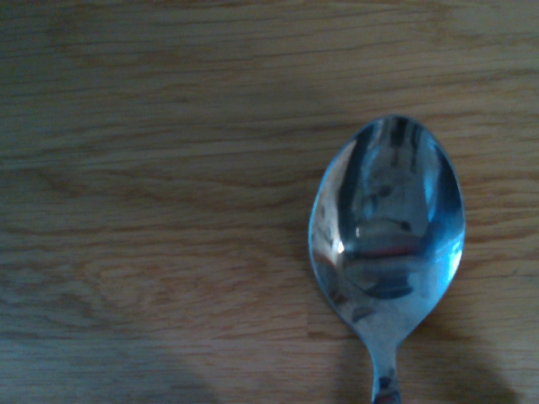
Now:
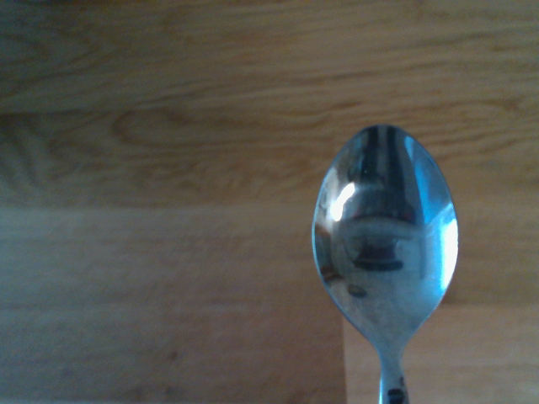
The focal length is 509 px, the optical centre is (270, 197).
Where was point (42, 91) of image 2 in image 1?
out of view
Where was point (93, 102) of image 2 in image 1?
out of view
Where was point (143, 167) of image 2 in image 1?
[0, 268]
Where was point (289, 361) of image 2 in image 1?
out of view
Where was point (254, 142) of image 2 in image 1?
[181, 233]
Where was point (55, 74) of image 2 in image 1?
out of view
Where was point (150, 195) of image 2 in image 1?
[10, 314]
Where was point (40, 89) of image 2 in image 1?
out of view
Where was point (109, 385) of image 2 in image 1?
out of view
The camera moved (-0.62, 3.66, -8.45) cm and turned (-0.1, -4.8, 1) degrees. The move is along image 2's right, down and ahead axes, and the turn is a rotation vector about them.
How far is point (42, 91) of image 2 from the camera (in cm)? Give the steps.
Same point in image 1: out of view, so can't triangulate
Depth: about 25.1 cm
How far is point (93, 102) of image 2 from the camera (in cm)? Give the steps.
Same point in image 1: out of view, so can't triangulate
Depth: about 24.8 cm
